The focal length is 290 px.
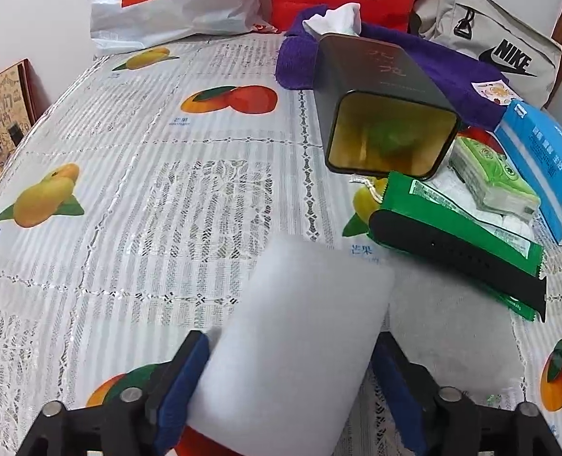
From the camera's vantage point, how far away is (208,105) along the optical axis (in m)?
0.232

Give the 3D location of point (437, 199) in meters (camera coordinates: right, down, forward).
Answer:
(0.095, -0.019, 0.161)

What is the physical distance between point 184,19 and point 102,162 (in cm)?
25.8

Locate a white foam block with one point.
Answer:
[296, 359]

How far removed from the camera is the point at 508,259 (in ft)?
0.463

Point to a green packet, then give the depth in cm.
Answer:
(453, 220), 15.3 cm

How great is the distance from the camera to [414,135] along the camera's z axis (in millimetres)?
162

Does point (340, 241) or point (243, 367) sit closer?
point (243, 367)

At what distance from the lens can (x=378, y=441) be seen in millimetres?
94

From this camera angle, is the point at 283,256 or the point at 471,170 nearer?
the point at 283,256

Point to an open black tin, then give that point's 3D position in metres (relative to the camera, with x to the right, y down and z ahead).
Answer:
[386,120], at (0.060, -0.064, 0.155)

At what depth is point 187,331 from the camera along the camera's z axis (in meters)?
0.120

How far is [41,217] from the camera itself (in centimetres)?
15.2

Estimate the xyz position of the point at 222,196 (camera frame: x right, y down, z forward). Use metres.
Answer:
(-0.034, -0.019, 0.171)

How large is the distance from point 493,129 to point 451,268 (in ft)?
0.770

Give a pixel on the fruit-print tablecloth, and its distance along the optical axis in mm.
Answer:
(152, 216), 158 mm

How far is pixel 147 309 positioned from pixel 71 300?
4.7cm

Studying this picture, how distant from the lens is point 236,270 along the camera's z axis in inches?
5.53

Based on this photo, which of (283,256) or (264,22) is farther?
(264,22)

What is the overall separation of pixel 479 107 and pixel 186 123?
0.291 m

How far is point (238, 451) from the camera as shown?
73 millimetres

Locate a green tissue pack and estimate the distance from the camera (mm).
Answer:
[491,177], 153 mm
